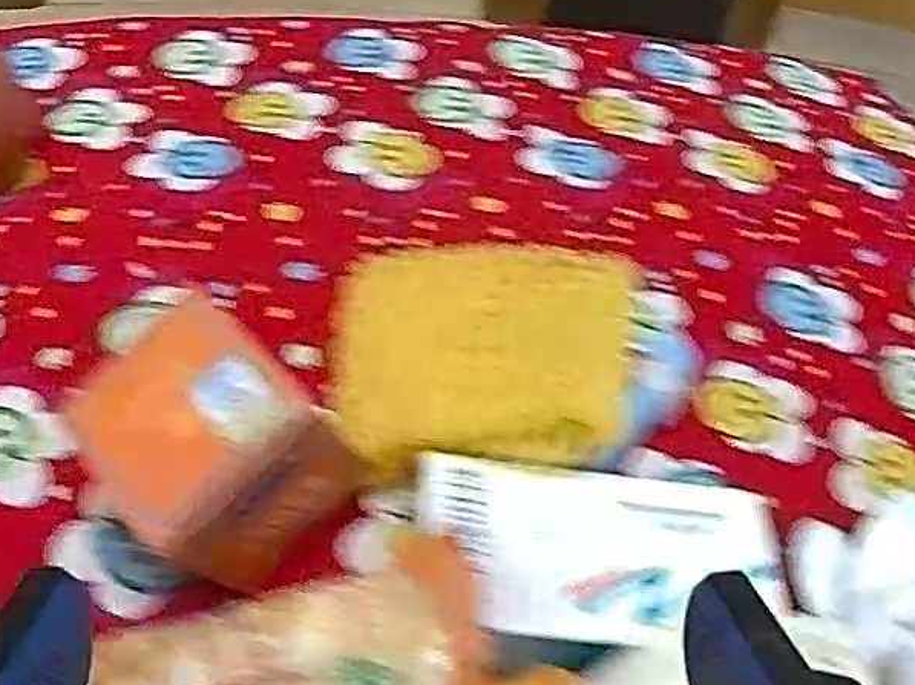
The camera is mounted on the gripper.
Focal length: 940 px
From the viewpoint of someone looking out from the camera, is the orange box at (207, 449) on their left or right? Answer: left
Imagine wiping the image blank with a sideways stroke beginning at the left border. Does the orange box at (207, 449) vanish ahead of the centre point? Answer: yes
